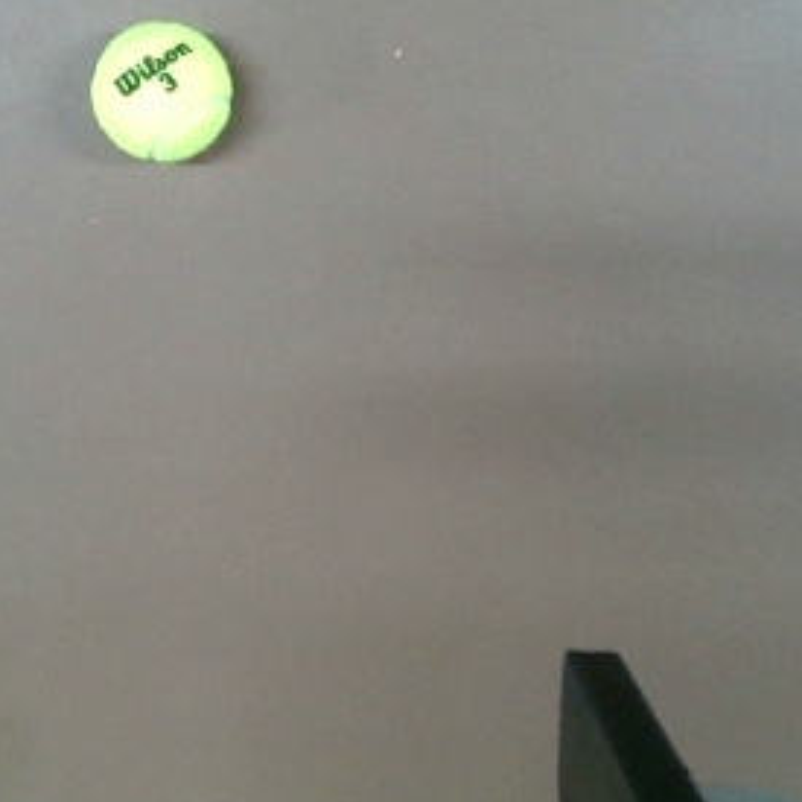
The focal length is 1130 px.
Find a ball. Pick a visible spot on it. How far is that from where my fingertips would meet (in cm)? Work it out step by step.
Where the fingertips would meet: at (229, 714), depth ≈ 16.4 cm
Ball: at (164, 83), depth ≈ 53.4 cm
Forward = object depth − fingertip depth = 53.4 − 16.4 = 37.0 cm
Right of the fingertips ≈ -5.4 cm
Down from the fingertips ≈ -15.8 cm
Total distance = √(forward² + right² + down²) = √(37.0² + (-5.4)² + (-15.8)²) = 40.6 cm
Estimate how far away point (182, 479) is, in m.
0.624
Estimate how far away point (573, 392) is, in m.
0.622
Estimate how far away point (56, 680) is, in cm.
64.0
